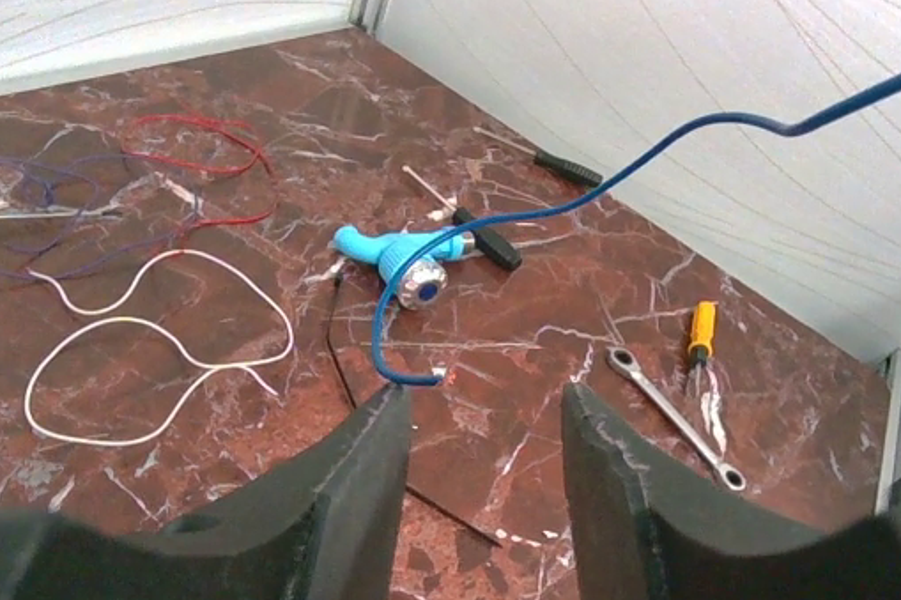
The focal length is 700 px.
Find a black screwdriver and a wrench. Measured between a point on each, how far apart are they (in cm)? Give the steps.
Black screwdriver: pixel (494, 246), depth ≈ 56.6 cm
Wrench: pixel (620, 360), depth ≈ 54.2 cm
Gap in the image plane ≈ 13.3 cm
Depth gap = 56.6 - 54.2 = 2.4 cm
Straight-line distance = sqrt(gap in the image plane^2 + depth gap^2) = sqrt(13.3^2 + 2.4^2) = 13.5 cm
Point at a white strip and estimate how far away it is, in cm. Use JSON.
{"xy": [85, 312], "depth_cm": 40.0}
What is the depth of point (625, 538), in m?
0.09
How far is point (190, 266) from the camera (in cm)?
45.6
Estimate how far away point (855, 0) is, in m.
0.60
